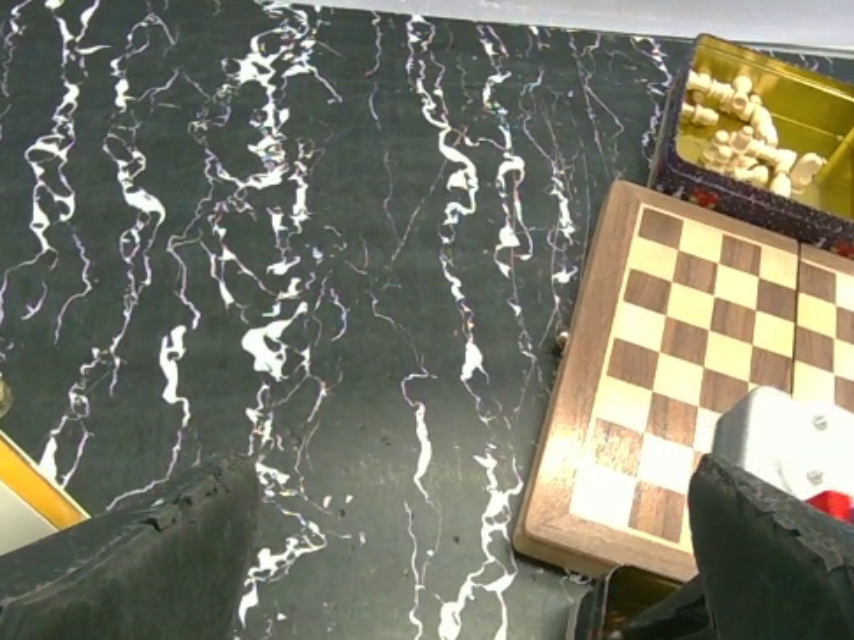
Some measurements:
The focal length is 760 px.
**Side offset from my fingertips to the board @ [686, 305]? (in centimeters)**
right: 13.6

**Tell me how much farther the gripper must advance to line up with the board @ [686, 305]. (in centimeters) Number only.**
27.6

